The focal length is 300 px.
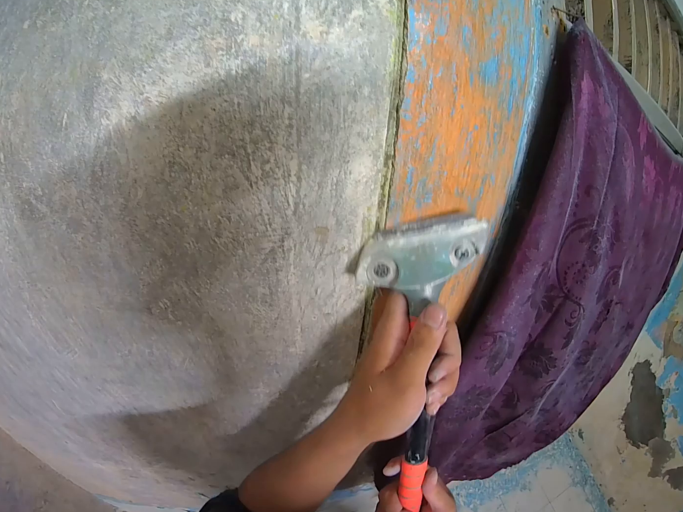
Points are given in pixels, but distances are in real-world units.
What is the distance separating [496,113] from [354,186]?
0.125 meters

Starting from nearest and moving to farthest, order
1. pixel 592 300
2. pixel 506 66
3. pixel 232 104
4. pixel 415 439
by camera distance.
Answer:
pixel 232 104 < pixel 506 66 < pixel 415 439 < pixel 592 300

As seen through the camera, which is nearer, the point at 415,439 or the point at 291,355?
the point at 415,439

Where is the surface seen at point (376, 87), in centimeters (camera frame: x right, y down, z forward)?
(2.2, -10.3, 16.3)

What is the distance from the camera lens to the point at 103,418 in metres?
0.267

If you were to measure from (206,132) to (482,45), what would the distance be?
0.194 m

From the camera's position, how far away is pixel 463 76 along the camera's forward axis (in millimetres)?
168

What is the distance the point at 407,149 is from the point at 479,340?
190 millimetres

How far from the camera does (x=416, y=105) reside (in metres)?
0.174

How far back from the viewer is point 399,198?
20.8 cm

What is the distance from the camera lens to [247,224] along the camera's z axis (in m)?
0.191

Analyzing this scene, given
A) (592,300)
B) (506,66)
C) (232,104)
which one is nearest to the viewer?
(232,104)

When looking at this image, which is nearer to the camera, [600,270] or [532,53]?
[532,53]

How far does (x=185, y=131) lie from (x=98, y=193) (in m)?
0.075

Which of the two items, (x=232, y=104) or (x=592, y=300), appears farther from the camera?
(x=592, y=300)

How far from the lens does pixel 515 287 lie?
0.234m

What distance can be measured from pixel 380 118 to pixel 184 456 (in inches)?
20.66

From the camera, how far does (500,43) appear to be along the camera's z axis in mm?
158

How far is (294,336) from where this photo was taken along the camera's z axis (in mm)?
255

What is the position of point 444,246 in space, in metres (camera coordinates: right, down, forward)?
(0.074, -0.007, 0.211)

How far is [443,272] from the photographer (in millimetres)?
209

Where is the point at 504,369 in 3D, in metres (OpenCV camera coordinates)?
(0.187, 0.127, 0.291)

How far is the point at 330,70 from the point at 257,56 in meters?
0.043
